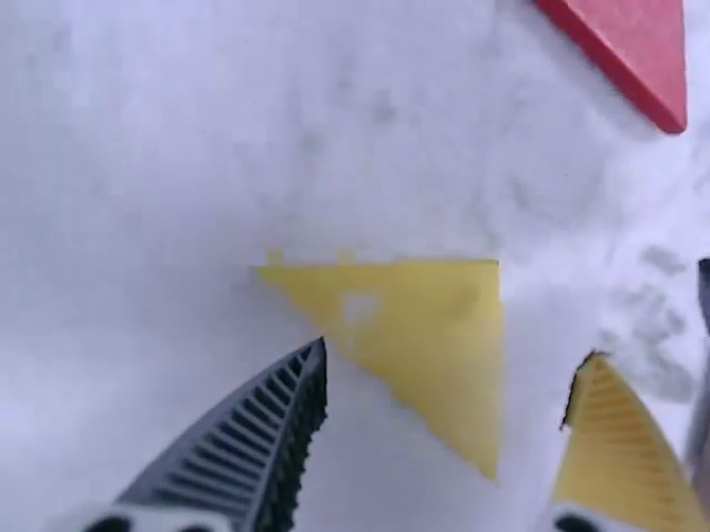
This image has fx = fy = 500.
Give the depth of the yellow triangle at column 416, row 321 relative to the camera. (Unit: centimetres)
The depth is 14.3cm.
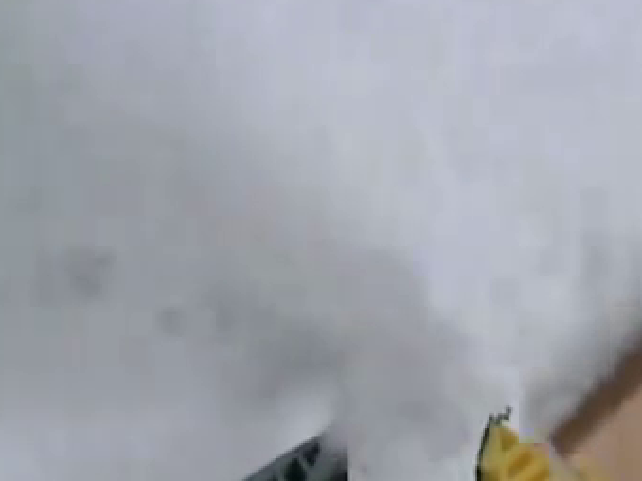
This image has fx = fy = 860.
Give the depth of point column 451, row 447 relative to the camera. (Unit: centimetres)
The depth is 13.4cm.
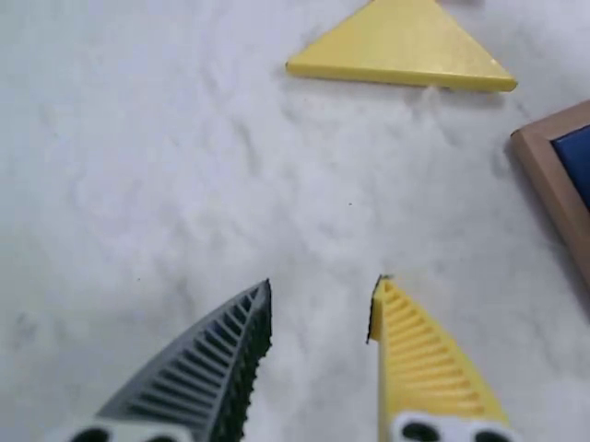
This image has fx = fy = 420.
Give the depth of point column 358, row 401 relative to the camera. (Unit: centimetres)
The depth is 15.3cm.
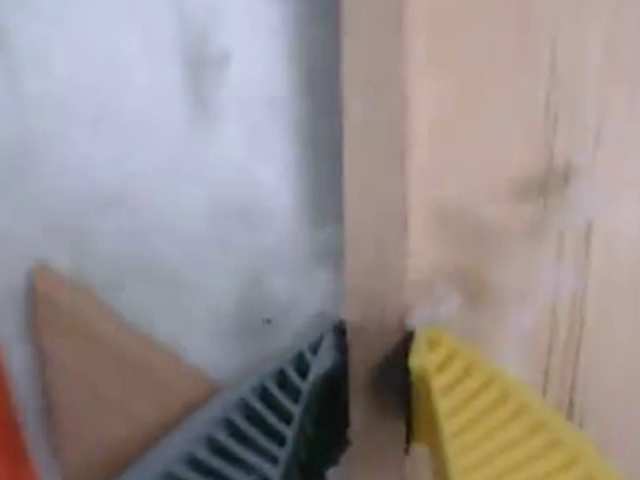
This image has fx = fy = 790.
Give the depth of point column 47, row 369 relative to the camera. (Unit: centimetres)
The depth is 12.5cm.
